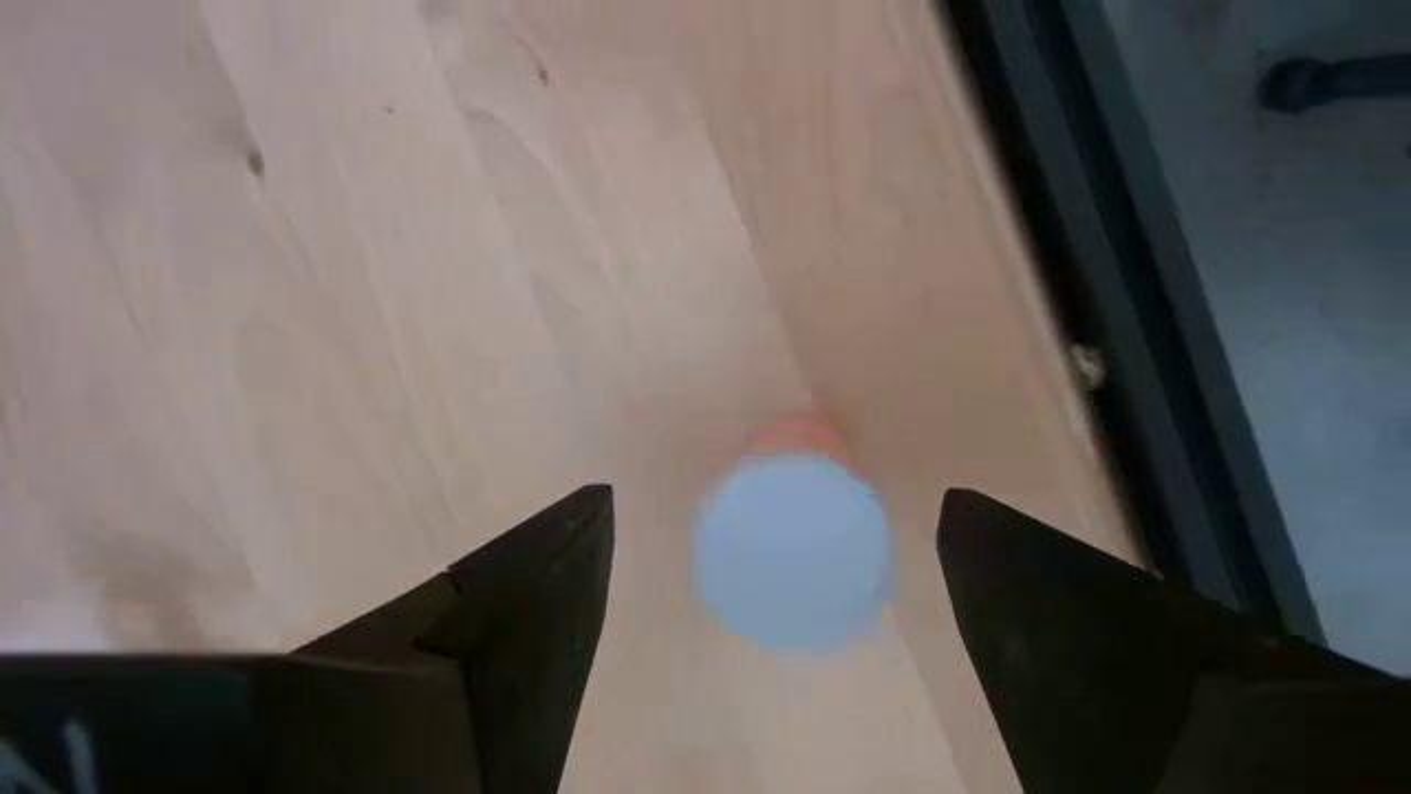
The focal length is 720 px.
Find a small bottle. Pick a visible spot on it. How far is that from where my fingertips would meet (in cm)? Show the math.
Where the fingertips would meet: at (777, 529), depth ≈ 11.0 cm
Small bottle: at (790, 554), depth ≈ 8.7 cm
Ahead = object depth - fingertip depth = 8.7 - 11.0 = -2.3 cm
Right of the fingertips ≈ -0.1 cm
Down from the fingertips ≈ -0.1 cm
Distance = √(ahead² + right² + down²) = √((-2.3)² + (-0.1)² + (-0.1)²) = 2.3 cm
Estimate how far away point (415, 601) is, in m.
0.072
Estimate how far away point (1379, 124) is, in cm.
13.2
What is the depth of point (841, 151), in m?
0.145
